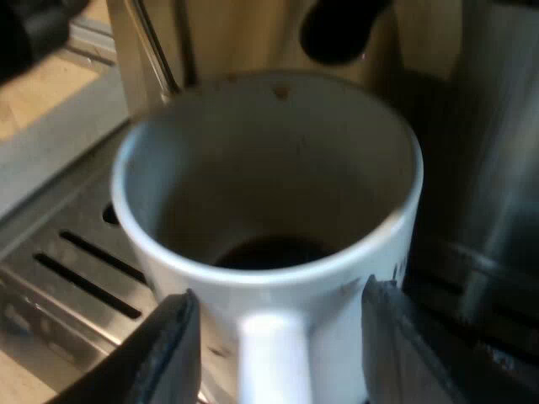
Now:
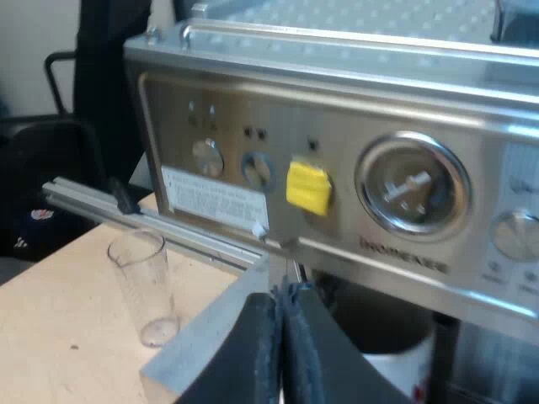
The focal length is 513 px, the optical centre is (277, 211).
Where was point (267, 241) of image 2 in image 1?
out of view
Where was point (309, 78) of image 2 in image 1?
out of view
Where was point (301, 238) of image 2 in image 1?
out of view
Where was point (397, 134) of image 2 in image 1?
out of view
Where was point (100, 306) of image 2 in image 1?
out of view
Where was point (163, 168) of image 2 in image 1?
out of view
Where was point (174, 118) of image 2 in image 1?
out of view
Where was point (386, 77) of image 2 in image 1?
out of view
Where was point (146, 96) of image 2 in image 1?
out of view
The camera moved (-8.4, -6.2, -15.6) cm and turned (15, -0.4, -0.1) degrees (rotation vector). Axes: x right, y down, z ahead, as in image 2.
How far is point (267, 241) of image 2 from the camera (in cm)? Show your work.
Same point in image 1: out of view, so can't triangulate
Depth ≈ 26.2 cm
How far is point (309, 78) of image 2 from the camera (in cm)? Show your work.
Same point in image 1: out of view, so can't triangulate
Depth ≈ 22.3 cm
